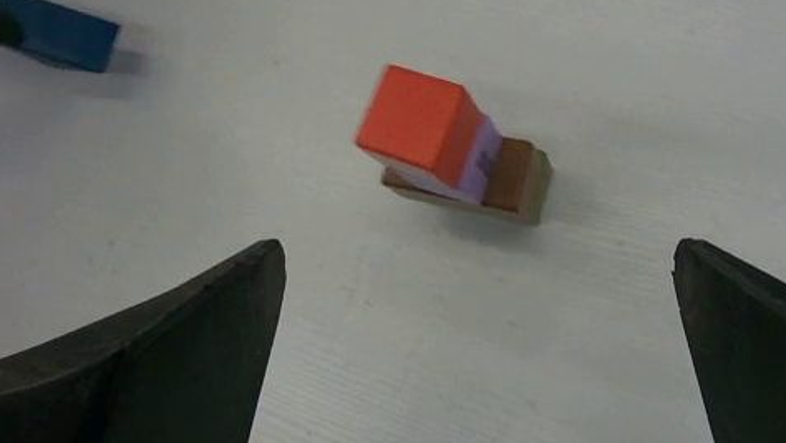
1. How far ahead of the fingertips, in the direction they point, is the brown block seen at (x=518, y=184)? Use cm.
7.3 cm
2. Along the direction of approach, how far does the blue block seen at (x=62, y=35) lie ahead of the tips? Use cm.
18.7 cm
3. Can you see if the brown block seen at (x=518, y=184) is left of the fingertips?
no
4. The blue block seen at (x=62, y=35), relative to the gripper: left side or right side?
left
